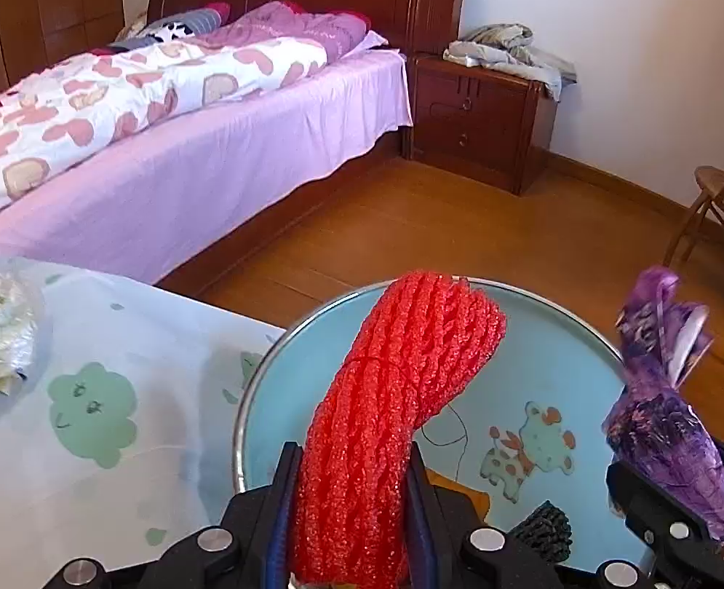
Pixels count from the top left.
What's the camera depth reading for the nightstand at (480,115) in mm? Roughly is fine. Tell me briefly.
About 1587 millimeters from the camera.
What's the range from the camera to the light-blue enamel basin at (567,362) in mm? Roughly is fine. Tell me briefly.
Approximately 259 millimeters.
How much distance separates the camera from the bed at (204,159) in mm? Roughly is fine. Tell me briefly.
About 1019 millimeters.
What distance separates the cloth-covered table at (145,341) from the camera in mm? Roughly is fine. Tell me briefly.
Around 226 millimeters.
